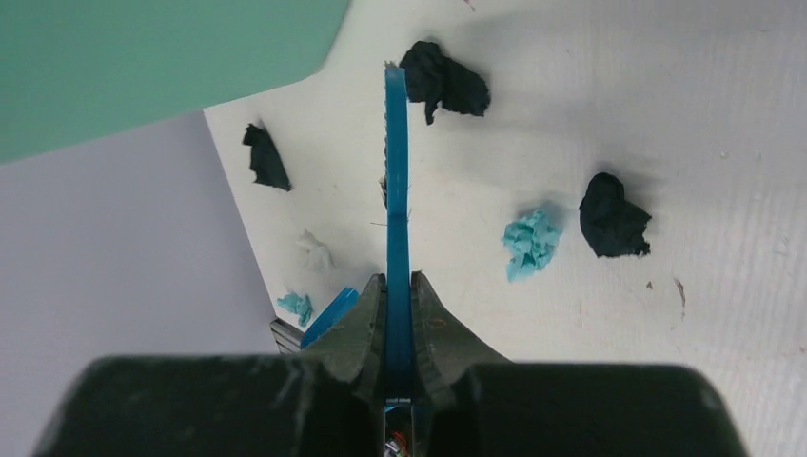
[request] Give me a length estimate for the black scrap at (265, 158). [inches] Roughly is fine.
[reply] Approx. 3in.
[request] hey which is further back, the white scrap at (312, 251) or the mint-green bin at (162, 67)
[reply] The white scrap.
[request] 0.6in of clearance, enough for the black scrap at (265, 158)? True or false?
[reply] False.
